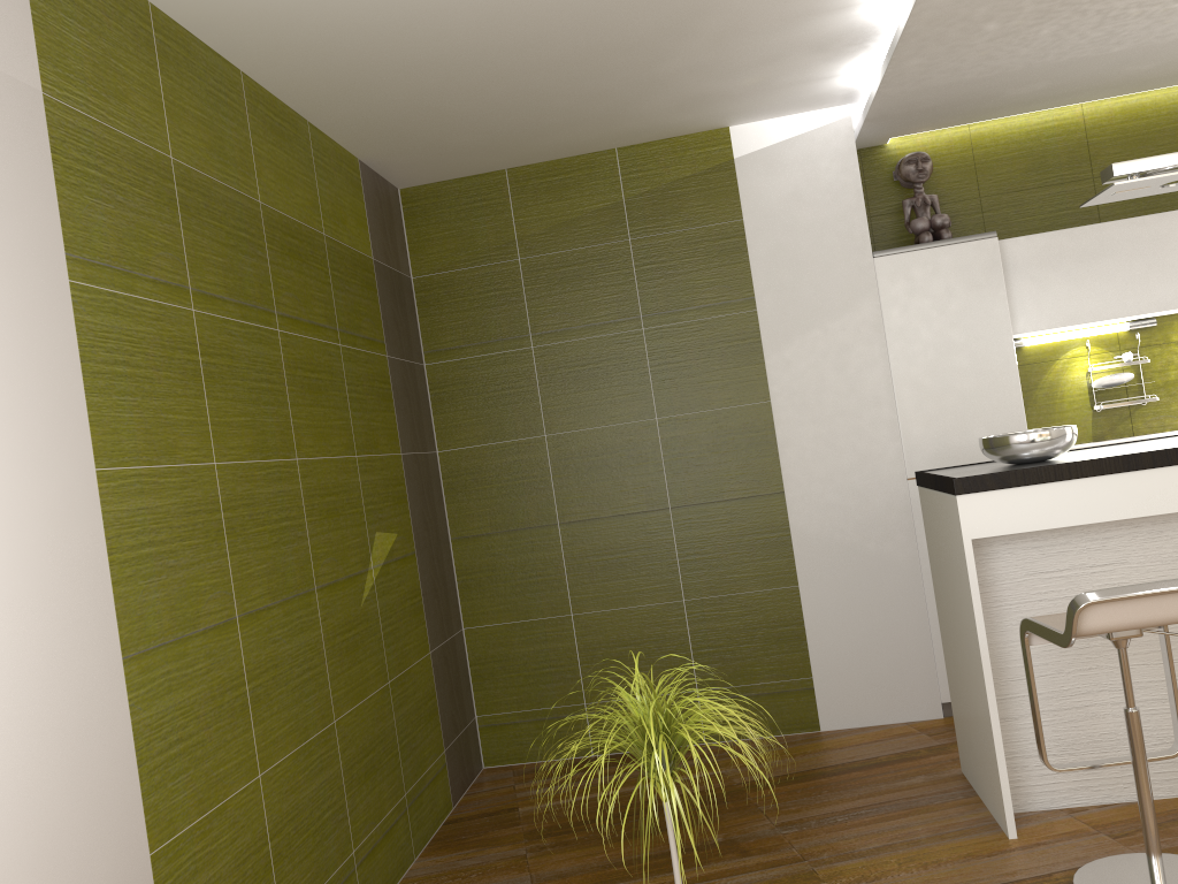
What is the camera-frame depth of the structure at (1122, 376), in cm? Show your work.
Opposite edges: (1088, 340), (1100, 411)
Physical size across the line of sight ~ 34.2 cm
Size in pixels = sqrt((1100 - 1088)**2 + (411 - 340)**2) = 72 px
Focal length ~ 1020 px
Distance = focal length * physical size / size in pixels = 1020 * 34.2 / 72 = 484.5 cm
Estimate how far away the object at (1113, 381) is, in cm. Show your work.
Opposite edges: (1091, 385), (1134, 376)
Physical size across the line of sight ~ 20.4 cm
Size in pixels = sqrt((1134 - 1091)**2 + (385 - 376)**2) = 44 px
Distance = focal length * physical size / size in pixels = 1020 * 20.4 / 44 = 472.9 cm
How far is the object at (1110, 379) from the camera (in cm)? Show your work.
Opposite edges: (1091, 385), (1134, 376)
Physical size across the line of sight ~ 20.4 cm
Size in pixels = sqrt((1134 - 1091)**2 + (385 - 376)**2) = 44 px
Distance = focal length * physical size / size in pixels = 1020 * 20.4 / 44 = 472.9 cm
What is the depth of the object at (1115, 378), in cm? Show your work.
Opposite edges: (1091, 382), (1134, 377)
Physical size across the line of sight ~ 20.4 cm
Size in pixels = sqrt((1134 - 1091)**2 + (382 - 377)**2) = 43 px
Distance = focal length * physical size / size in pixels = 1020 * 20.4 / 43 = 483.9 cm
